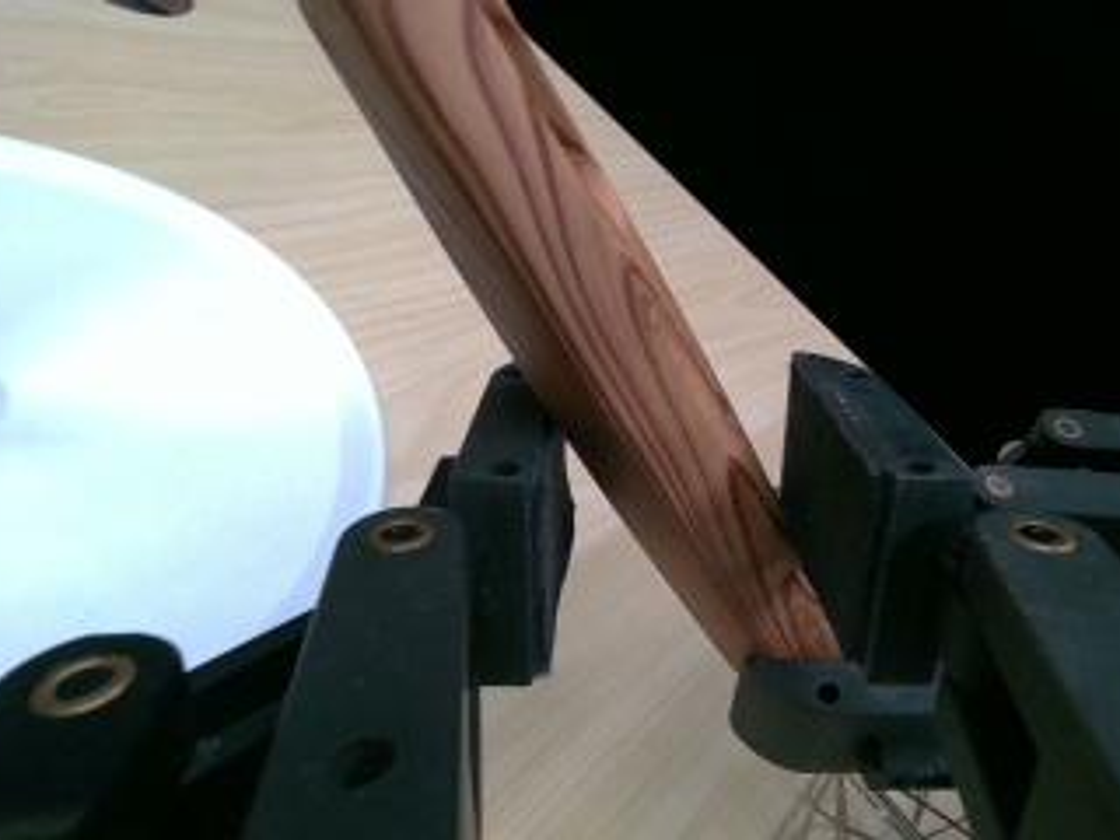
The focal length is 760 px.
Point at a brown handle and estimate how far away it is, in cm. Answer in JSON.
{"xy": [435, 61], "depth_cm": 6.9}
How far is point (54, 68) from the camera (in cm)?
27.9
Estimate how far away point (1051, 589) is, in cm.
6.3
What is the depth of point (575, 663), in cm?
23.0
